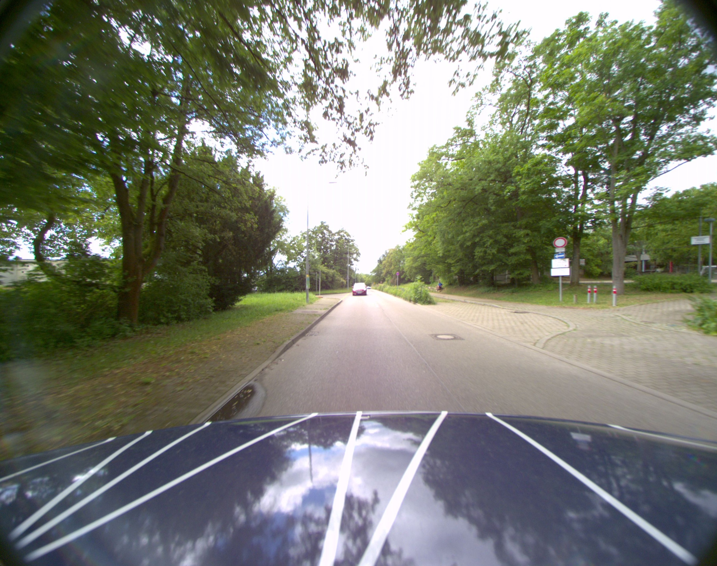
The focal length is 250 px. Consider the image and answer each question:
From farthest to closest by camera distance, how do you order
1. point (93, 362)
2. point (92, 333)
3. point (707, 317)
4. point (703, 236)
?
point (703, 236), point (707, 317), point (92, 333), point (93, 362)

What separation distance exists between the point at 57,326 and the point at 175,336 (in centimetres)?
222

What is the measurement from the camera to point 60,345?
5.49 meters

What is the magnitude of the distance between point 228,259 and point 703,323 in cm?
1675

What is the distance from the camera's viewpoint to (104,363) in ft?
15.8

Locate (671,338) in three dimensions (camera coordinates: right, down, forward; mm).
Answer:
(8114, 1382, 6550)

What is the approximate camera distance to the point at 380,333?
855 cm

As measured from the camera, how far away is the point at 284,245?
3554cm

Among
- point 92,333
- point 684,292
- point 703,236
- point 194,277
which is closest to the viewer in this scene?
point 92,333

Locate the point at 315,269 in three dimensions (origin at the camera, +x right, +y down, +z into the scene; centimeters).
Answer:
(-724, -260, 4094)

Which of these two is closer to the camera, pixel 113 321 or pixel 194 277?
pixel 113 321

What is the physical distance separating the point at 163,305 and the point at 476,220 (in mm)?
21062

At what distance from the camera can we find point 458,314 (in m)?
12.9

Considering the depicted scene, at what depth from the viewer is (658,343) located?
6.19 meters

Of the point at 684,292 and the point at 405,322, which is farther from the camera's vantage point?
the point at 684,292

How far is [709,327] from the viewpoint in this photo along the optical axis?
599cm

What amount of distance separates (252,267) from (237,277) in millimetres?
927

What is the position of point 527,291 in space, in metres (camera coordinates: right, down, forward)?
(13.36, 0.43, 20.14)

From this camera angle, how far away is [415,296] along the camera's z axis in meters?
18.0

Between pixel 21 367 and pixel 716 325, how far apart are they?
598 inches

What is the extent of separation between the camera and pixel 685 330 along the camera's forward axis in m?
7.30

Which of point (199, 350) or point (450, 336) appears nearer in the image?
point (199, 350)

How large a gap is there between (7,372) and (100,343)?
1645 millimetres
